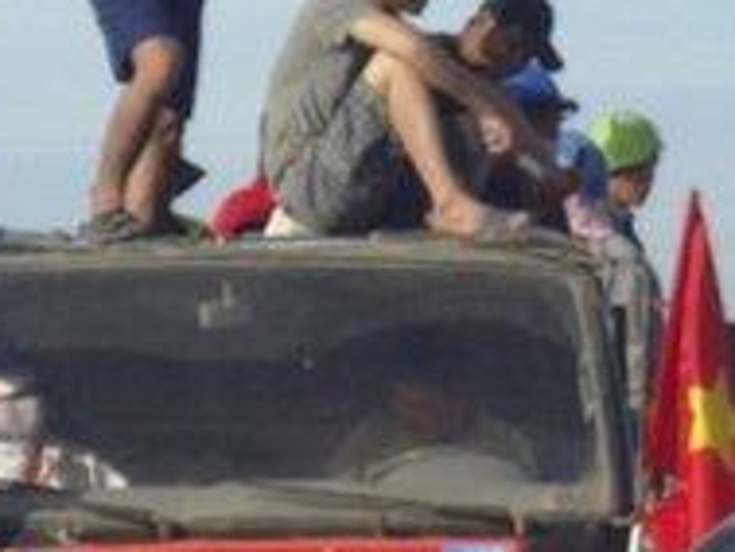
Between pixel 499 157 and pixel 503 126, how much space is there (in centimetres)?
10

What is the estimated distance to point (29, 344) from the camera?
37.5 ft

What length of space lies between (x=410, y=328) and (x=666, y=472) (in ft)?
2.87

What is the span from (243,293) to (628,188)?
9.85 feet

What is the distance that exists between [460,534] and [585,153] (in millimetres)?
2755

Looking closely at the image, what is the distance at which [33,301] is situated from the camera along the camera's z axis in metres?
11.5

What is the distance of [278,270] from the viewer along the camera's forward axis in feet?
38.0

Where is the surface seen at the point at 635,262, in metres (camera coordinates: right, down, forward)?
(0.71, -0.04, 11.45)

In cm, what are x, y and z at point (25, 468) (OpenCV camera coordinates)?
(-89, 50, 1124)

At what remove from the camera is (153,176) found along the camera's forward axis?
12605 mm

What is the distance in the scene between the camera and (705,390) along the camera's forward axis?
11070 millimetres

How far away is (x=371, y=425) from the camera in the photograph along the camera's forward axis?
37.2 ft

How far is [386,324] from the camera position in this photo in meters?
11.5

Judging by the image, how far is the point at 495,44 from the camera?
12.8m

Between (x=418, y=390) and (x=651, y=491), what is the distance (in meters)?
0.70

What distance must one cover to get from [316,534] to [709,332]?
1.15 m

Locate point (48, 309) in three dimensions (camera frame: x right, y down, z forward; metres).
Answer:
(-0.85, 0.09, 11.53)

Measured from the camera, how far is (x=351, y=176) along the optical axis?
12.1 m
